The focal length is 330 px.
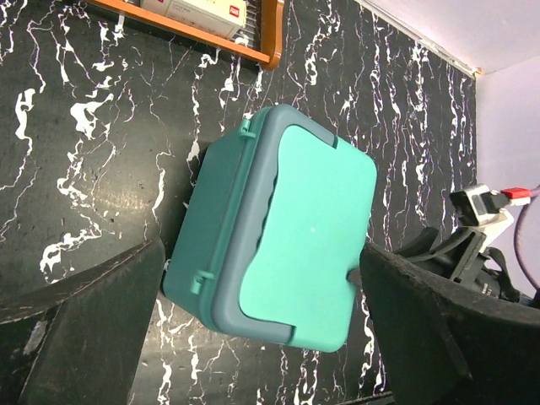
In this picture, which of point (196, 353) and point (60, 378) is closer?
point (60, 378)

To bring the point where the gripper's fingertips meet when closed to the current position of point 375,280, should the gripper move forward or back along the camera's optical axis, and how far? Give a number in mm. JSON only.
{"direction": "back", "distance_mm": 22}

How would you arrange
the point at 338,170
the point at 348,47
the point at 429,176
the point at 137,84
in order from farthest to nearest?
the point at 429,176 → the point at 348,47 → the point at 137,84 → the point at 338,170

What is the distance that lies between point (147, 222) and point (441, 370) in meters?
0.347

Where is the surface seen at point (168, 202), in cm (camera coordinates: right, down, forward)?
(-11.3, -0.3, 39.2)

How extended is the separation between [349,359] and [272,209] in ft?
1.211

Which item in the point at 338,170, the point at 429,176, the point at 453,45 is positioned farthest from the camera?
the point at 453,45

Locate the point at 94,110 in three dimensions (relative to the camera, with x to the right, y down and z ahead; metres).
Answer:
(-0.184, -0.103, 0.357)

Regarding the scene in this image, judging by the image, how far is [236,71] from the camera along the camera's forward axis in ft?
1.501

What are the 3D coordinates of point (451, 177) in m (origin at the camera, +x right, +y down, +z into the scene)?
(0.423, -0.061, 0.739)

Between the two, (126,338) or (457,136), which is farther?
(457,136)

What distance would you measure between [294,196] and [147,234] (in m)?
0.183

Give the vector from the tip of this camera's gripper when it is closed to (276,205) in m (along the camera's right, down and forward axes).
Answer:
(0.013, -0.018, 0.139)

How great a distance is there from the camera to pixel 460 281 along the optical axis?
0.987 ft

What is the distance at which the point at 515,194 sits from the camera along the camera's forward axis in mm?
323

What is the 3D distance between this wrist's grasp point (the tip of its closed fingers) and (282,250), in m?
0.141

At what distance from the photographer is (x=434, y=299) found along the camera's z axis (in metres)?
0.083

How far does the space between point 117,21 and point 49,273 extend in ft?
0.943

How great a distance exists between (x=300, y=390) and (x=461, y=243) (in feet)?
1.025

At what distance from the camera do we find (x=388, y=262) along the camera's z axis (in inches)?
4.49

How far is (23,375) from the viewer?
0.064m

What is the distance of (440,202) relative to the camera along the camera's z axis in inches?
27.75

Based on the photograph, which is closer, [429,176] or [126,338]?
[126,338]

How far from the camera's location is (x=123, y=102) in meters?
0.374

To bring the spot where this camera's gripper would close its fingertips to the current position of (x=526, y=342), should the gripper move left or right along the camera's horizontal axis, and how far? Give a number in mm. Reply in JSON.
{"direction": "right", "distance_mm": 45}

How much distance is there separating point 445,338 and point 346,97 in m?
0.550

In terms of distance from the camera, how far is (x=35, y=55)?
1.086ft
